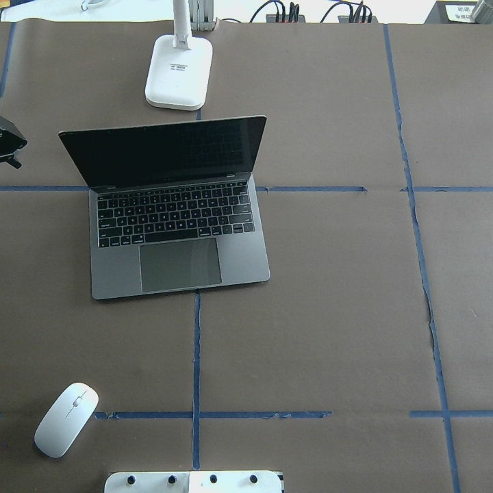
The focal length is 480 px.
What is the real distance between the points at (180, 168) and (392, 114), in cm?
44.5
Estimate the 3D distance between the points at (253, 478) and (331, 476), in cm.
12.3
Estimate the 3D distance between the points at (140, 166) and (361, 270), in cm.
44.6
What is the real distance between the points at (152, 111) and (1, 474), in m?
0.684
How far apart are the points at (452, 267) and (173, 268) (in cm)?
49.4
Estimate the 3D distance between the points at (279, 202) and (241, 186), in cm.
7.7
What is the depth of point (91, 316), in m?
0.814
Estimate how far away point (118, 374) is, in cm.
77.8
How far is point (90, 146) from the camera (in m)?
0.906
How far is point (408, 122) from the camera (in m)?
0.951
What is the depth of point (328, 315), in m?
0.816
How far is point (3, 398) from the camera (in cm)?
76.2
